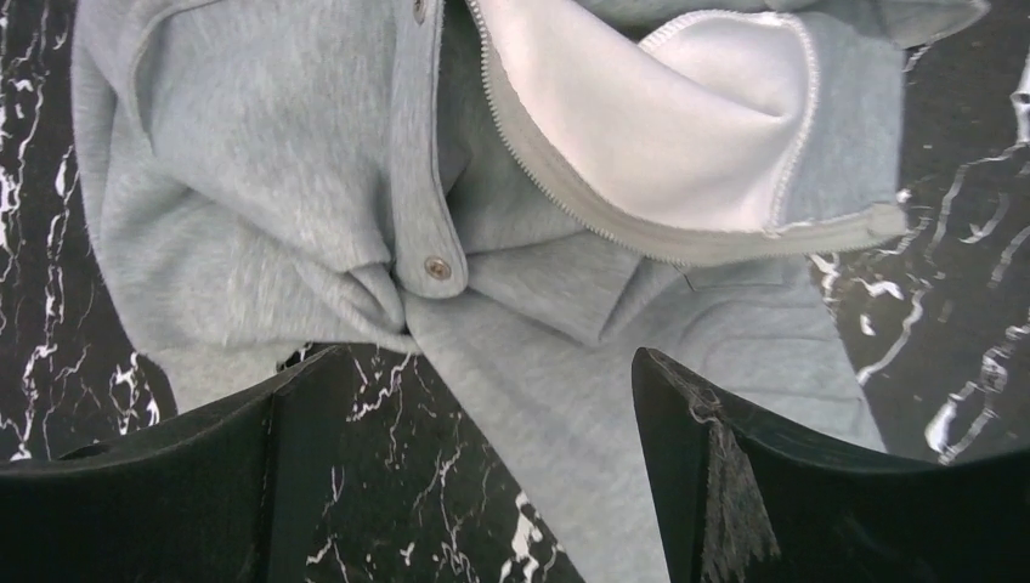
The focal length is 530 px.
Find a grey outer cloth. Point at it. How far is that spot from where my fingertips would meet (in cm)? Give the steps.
Where the fingertips would meet: at (488, 359), depth ≈ 14.9 cm
Grey outer cloth: at (298, 167), depth ≈ 24.9 cm
Ahead = object depth - fingertip depth = 24.9 - 14.9 = 10.0 cm
Right of the fingertips ≈ -9.6 cm
Down from the fingertips ≈ -7.9 cm
Total distance = √(ahead² + right² + down²) = √(10.0² + (-9.6)² + (-7.9)²) = 16.0 cm
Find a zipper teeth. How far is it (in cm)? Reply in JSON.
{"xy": [603, 233], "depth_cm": 24.4}
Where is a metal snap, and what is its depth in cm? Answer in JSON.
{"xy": [437, 270], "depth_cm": 26.2}
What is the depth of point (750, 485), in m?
0.076
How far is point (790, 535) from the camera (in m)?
0.066
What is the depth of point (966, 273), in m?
0.262
